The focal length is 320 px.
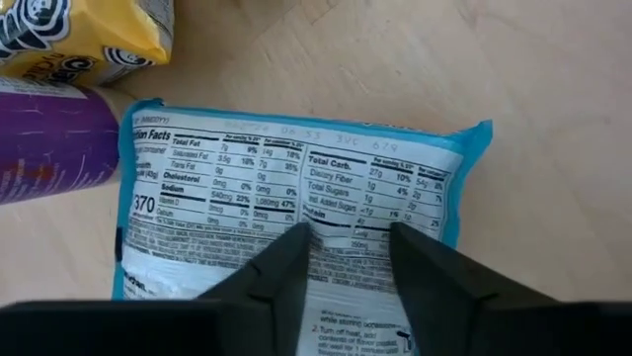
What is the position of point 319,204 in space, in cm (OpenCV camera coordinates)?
(0.1, 0.7, 10.3)

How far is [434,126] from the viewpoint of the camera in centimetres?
12.5

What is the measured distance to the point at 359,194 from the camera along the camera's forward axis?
10.2 centimetres

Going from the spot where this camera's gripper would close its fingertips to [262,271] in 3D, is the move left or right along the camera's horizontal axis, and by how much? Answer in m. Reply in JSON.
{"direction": "left", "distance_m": 0.023}

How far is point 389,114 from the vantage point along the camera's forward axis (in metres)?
0.130

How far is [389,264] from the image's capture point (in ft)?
0.348

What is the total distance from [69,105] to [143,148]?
0.040 meters

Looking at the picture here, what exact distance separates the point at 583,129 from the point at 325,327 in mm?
113

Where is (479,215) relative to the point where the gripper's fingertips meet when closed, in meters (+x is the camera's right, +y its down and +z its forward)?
(0.054, -0.005, 0.017)

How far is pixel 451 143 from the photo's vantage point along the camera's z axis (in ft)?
0.334

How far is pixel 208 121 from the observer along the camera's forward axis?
0.356 ft

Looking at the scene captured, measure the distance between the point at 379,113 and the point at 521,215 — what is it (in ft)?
0.221

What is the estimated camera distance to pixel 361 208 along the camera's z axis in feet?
0.335

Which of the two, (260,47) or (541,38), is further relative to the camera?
(260,47)

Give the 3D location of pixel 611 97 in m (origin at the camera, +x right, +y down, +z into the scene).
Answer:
(0.099, -0.028, 0.106)

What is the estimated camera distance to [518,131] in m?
0.116

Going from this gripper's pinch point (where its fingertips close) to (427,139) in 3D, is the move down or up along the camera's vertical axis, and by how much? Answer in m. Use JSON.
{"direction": "up", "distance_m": 0.032}

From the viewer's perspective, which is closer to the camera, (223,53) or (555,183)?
(555,183)

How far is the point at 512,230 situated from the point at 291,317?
96 millimetres

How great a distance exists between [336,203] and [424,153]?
3.2 centimetres

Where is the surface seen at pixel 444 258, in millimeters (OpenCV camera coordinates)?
(30, 18, 75)

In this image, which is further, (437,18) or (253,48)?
(253,48)

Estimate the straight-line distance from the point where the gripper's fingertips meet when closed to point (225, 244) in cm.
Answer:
4.2

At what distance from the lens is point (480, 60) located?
0.382 feet

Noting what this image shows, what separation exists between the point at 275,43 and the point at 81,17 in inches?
2.76
